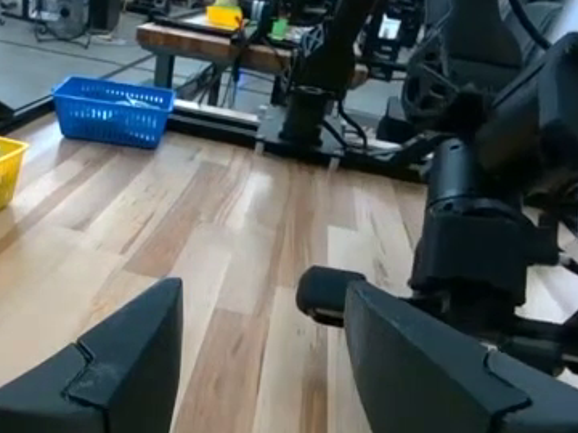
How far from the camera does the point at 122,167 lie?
0.596 m

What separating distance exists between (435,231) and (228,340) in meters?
0.158

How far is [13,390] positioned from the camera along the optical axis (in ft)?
0.189

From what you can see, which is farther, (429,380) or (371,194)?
(371,194)

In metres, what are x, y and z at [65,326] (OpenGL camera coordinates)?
(-0.152, -0.075, -0.336)

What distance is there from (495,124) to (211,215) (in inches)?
11.86

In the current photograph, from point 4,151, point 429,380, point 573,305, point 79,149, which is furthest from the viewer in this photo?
point 79,149

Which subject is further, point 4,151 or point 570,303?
point 570,303

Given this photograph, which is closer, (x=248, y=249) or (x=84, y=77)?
(x=248, y=249)

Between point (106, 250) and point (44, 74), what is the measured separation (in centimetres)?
355.4

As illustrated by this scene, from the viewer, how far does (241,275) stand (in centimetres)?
44.7

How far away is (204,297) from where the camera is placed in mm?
405

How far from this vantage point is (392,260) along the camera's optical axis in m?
0.530

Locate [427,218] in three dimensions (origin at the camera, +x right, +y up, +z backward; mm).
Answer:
(83, -2, -329)

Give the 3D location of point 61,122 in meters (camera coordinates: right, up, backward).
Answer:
(-0.287, 0.119, -0.625)

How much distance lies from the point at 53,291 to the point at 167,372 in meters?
0.320

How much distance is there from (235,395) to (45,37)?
4428 millimetres

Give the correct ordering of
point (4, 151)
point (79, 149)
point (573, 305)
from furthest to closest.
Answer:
point (79, 149) > point (573, 305) > point (4, 151)

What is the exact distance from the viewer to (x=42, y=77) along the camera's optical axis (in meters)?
3.412

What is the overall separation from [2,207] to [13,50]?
403.4cm

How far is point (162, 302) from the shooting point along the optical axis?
0.298 ft

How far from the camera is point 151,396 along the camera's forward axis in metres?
0.076

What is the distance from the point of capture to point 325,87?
71.5cm
